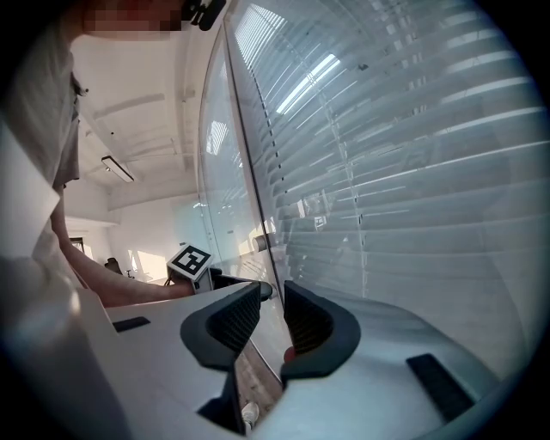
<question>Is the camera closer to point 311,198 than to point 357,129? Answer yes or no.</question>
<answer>No.</answer>
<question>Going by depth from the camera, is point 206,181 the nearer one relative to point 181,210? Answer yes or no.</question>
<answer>Yes.</answer>
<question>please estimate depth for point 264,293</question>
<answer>About 221 millimetres.</answer>
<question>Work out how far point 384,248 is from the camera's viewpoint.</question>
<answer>About 102 millimetres.</answer>
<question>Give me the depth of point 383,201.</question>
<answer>About 98 millimetres.</answer>
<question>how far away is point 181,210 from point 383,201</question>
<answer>About 4628 millimetres.</answer>
